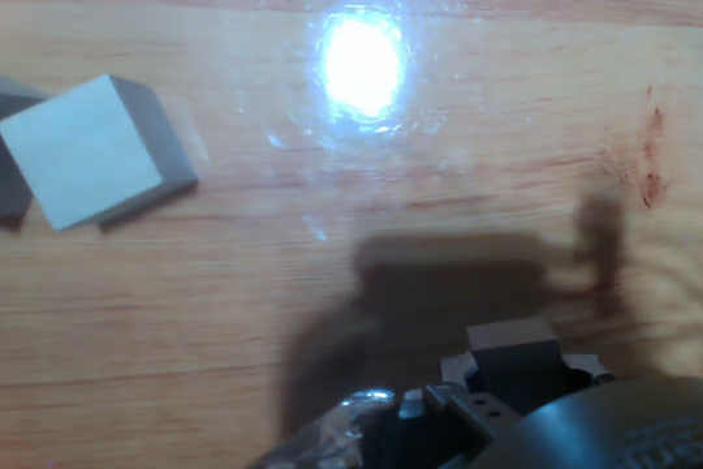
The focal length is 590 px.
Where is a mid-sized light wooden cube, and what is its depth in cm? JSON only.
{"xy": [87, 149], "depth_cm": 24.1}
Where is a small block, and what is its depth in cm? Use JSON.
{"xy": [516, 351], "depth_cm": 16.0}
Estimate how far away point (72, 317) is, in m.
0.298
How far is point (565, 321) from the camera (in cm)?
31.8
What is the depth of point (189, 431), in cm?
31.1
